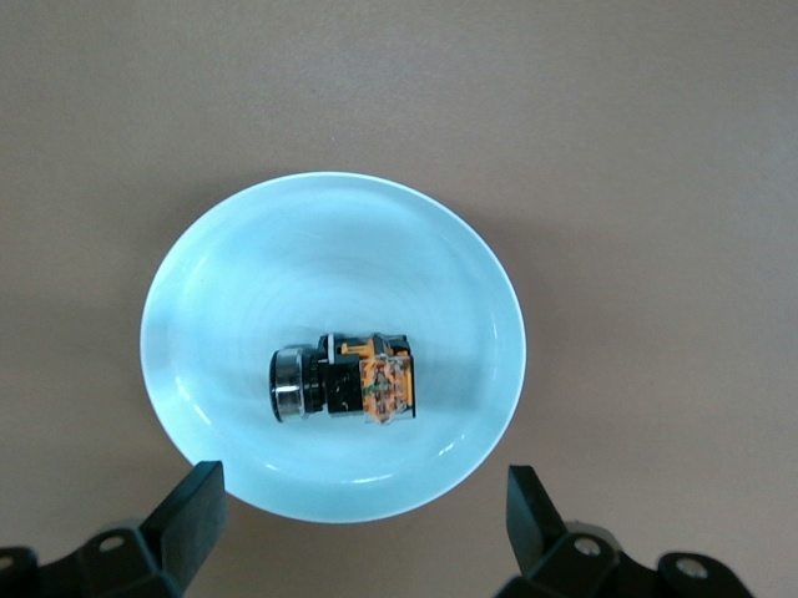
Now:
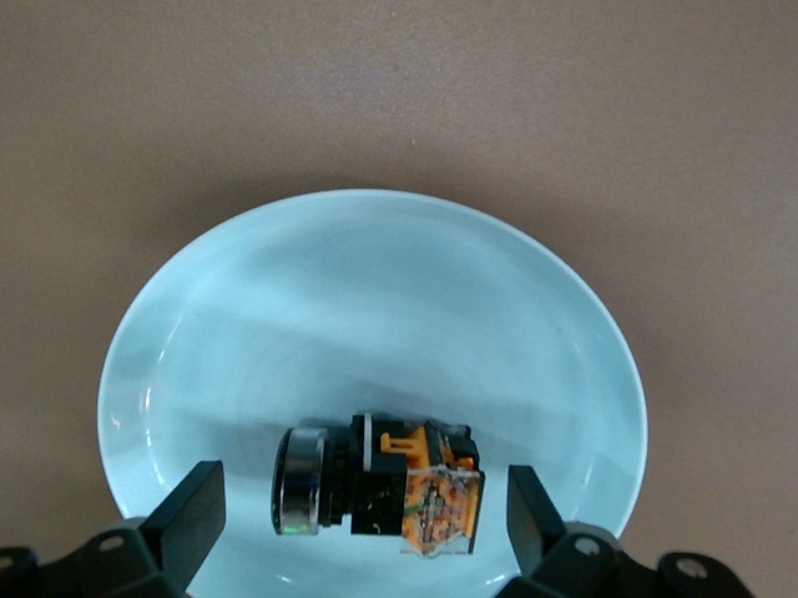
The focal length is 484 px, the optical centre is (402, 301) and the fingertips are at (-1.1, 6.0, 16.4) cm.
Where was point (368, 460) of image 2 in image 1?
[332, 357]
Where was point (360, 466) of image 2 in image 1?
[327, 361]
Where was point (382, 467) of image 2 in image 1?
[342, 361]
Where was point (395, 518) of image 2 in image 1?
[357, 396]
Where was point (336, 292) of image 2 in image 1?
[297, 249]
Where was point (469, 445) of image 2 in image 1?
[404, 343]
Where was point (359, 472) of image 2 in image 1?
[326, 365]
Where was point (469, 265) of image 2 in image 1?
[386, 219]
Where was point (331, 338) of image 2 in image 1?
[299, 283]
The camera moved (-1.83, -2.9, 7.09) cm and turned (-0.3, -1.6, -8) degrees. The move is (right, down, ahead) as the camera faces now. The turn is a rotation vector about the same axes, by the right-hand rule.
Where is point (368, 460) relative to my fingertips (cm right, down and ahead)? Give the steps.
In image 1: (332, 357)
Lens distortion: small
Without the rotation = (332, 357) rotated by (0.3, 1.6, 8) degrees = (339, 345)
Disparity in y = 345 - 460 = -115 px
Pixels from centre = 345 - 301 = 44 px
Depth = (focal length * move down - pixels from centre * move ahead) / disparity = (484 * (-2.9) - 44 * 7.09) / (-115) = (-1403.6 - 311.96) / (-115) = -1715.56 / (-115) = 14.9 cm
Right of the camera = (x - centre x) * depth / focal length = (368 - 402) * 14.9 / 484 = -1.0 cm
Down from the camera = (y - centre y) * depth / focal length = (460 - 301) * 14.9 / 484 = 4.9 cm
Offset = (right, down, depth) - fingertips = (-1.0, 4.9, 14.9) - (-1.1, 6.0, 16.4) = (0.1, -1.1, -1.5) cm
Between the fingers? maybe
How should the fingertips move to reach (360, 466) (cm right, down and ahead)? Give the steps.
In image 1: (327, 361)
Lens distortion: small
Without the rotation = (327, 361) rotated by (0.3, 1.6, 8) degrees = (333, 348)
Disparity in y = 348 - 466 = -118 px
Pixels from centre = 348 - 301 = 47 px
Depth = (focal length * move down - pixels from centre * move ahead) / disparity = (484 * (-2.9) - 47 * 7.09) / (-118) = (-1403.6 - 333.23) / (-118) = -1736.83 / (-118) = 14.7 cm
Right of the camera = (x - centre x) * depth / focal length = (360 - 402) * 14.7 / 484 = -1.3 cm
Down from the camera = (y - centre y) * depth / focal length = (466 - 301) * 14.7 / 484 = 5.0 cm
Offset = (right, down, depth) - fingertips = (-1.3, 5.0, 14.7) - (-1.1, 6.0, 16.4) = (-0.2, -1.0, -1.7) cm
Between the fingers? maybe
